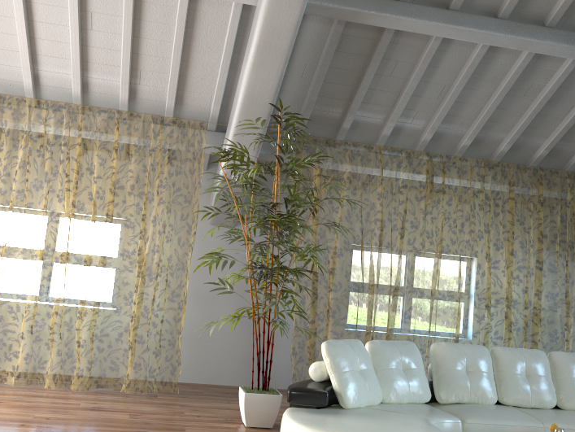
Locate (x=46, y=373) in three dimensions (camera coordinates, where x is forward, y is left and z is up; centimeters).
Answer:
(1208, 398, -259)

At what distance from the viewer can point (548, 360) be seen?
544 cm

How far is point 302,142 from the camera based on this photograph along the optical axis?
5.89 metres

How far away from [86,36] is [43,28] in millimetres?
352

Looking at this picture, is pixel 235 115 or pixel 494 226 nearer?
pixel 235 115

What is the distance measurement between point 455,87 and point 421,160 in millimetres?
6131

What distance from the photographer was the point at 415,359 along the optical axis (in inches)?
202

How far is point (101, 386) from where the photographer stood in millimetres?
12923

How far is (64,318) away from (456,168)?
7.63m

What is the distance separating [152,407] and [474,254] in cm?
772

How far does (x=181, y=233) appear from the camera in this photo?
13.5m

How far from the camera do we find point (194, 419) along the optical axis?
5697 mm

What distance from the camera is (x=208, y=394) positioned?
22.8 feet

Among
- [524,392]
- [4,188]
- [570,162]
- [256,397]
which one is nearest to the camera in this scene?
[524,392]

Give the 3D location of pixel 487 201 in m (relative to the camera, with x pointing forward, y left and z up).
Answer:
(12.73, -3.54, 0.26)

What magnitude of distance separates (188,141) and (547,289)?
6.96 meters

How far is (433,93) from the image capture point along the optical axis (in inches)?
265

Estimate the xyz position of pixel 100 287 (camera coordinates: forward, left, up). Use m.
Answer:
(19.19, 4.94, -1.88)

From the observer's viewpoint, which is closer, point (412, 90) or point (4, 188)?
point (412, 90)

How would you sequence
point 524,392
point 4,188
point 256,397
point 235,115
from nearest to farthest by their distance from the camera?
point 524,392, point 256,397, point 235,115, point 4,188

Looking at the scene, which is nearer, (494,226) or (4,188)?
(494,226)

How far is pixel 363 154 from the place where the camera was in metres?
12.7

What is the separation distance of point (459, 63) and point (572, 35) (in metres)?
0.97
